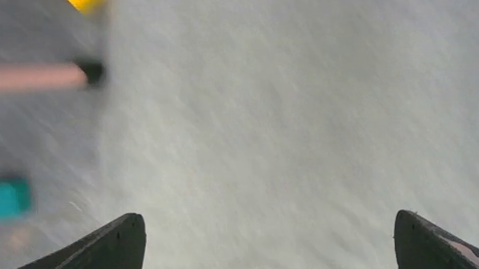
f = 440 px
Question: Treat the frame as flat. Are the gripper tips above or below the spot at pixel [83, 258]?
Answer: above

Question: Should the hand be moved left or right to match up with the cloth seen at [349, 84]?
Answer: right

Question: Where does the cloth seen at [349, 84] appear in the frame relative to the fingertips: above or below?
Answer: above

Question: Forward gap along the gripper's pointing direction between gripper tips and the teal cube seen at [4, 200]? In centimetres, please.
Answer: 10.0 centimetres

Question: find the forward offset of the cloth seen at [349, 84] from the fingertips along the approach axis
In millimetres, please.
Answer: 205 millimetres

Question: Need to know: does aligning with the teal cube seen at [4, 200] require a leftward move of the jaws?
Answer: yes

